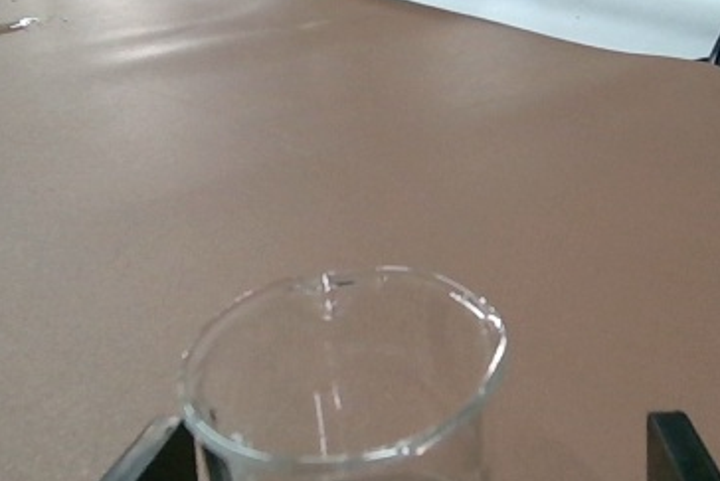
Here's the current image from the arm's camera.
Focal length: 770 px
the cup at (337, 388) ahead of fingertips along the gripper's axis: 0.012 meters.
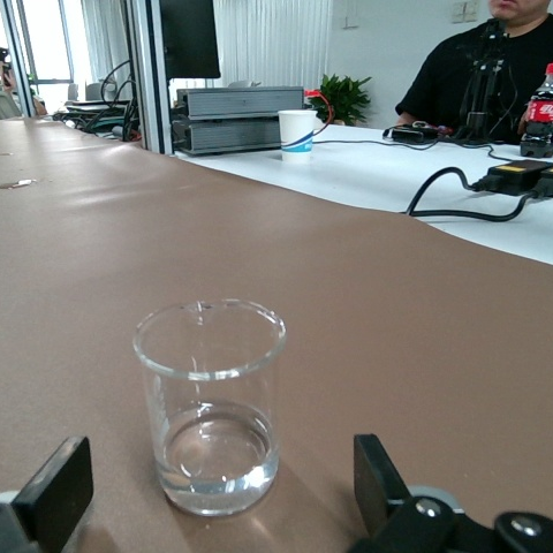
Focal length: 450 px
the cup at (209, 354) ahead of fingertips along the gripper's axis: 0.026 meters.
